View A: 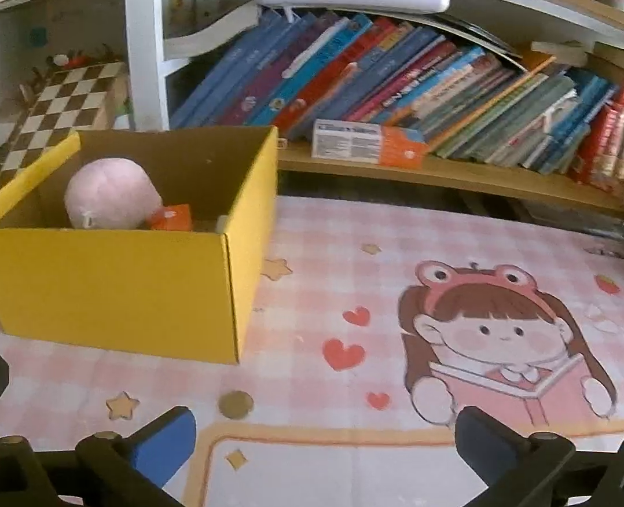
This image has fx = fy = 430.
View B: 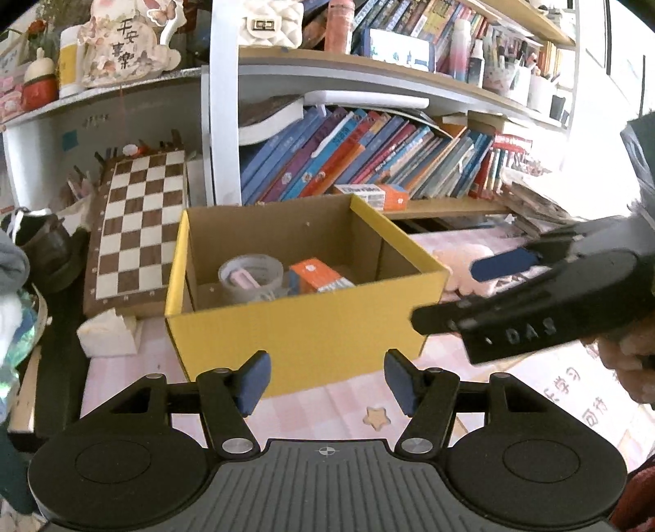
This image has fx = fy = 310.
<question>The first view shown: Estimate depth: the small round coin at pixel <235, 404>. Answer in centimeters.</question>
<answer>29.5 centimeters</answer>
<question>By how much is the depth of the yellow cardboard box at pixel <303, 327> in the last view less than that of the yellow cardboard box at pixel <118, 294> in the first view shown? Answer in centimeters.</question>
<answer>5.1 centimeters</answer>
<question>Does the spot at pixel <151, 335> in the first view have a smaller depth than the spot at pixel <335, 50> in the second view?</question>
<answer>yep</answer>
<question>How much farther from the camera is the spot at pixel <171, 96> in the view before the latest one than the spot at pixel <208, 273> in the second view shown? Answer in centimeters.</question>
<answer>17.1 centimeters</answer>
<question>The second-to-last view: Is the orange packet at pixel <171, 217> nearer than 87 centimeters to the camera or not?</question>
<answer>yep</answer>
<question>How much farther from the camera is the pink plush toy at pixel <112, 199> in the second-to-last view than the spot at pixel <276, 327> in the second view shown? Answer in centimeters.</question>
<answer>10.3 centimeters</answer>
